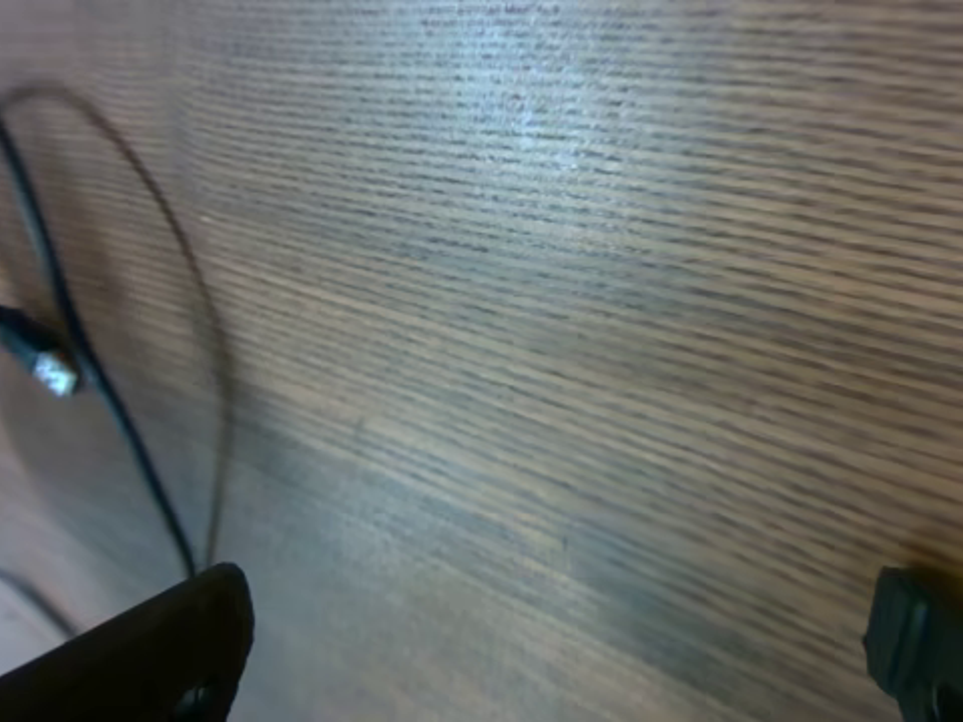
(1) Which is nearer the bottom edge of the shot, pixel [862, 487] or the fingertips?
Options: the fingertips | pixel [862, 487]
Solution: the fingertips
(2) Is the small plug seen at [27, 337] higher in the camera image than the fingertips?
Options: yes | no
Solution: yes
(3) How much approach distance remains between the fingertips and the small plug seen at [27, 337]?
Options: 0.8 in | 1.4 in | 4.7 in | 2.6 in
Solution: 4.7 in
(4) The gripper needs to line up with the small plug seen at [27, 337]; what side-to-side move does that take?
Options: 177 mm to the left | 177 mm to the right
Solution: 177 mm to the left
